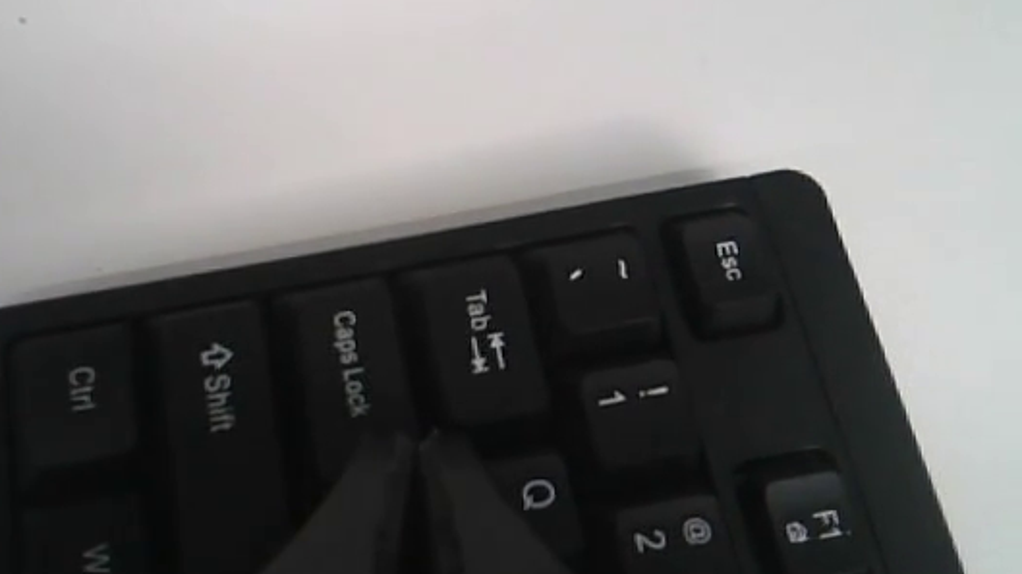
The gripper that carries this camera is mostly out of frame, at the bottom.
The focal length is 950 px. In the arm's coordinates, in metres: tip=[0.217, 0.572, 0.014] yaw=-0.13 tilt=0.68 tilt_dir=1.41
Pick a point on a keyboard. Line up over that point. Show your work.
Keyboard: at (659, 368)
Where the gripper would land: (405, 562)
Error right in the image ≈ 0.034 m
Error up in the image ≈ 0.027 m
Image right, in the arm's axes = (cos(yaw), sin(yaw)) = (cos(-0.13), sin(-0.13)) = (0.992, -0.130)
Image up, in the arm's axes = (-sin(yaw), cos(yaw)) = (0.130, 0.992)
Move = error right · image right + error up · image up = 0.034 · (0.992, -0.130) + 0.027 · (0.130, 0.992) = (0.037, 0.022) m
Target = tip + move = (0.217, 0.572) + (0.037, 0.022) = (0.254, 0.594) m
Length of the move = √(0.037² + 0.022²) = 0.043 m
Lined up already (within 0.02 m)? 0.043 ≥ 0.02, so no
